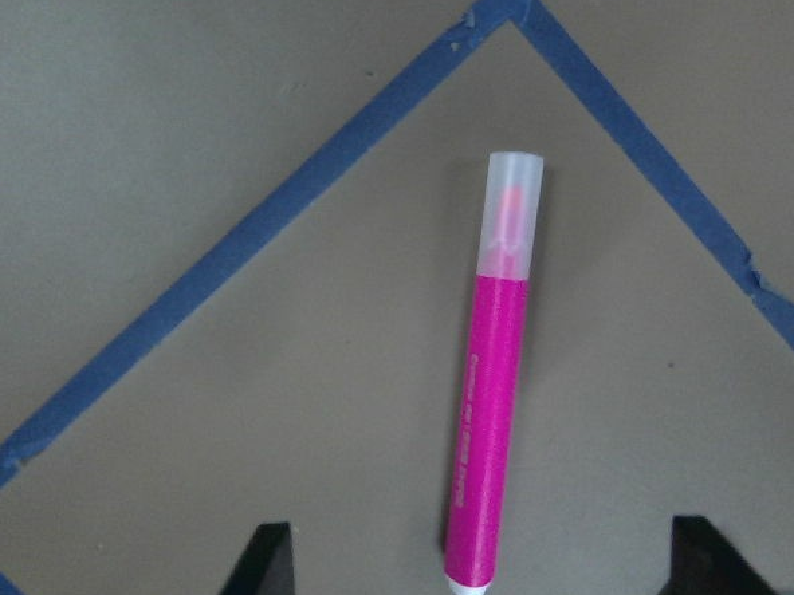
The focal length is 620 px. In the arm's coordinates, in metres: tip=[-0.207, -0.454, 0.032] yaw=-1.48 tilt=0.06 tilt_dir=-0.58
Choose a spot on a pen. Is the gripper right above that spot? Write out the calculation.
Pen: pixel (490, 445)
Spot straight below the gripper: (468, 497)
Offset right in the picture ≈ 0.008 m
Offset up in the picture ≈ 0.016 m
Picture right, in the arm's axes = (cos(yaw), sin(yaw)) = (cos(-1.48), sin(-1.48)) = (0.091, -0.996)
Picture up, in the arm's axes = (-sin(yaw), cos(yaw)) = (0.996, 0.091)
Move = offset right * picture right + offset up * picture up = 0.008 * (0.091, -0.996) + 0.016 * (0.996, 0.091) = (0.017, -0.007) m
Target = tip + move = (-0.207, -0.454) + (0.017, -0.007) = (-0.190, -0.461) m
Length of the move = sqrt(0.017^2 + (-0.007)^2) = 0.018 m
Lined up (within 0.02 m)? 0.018 < 0.02, so yes
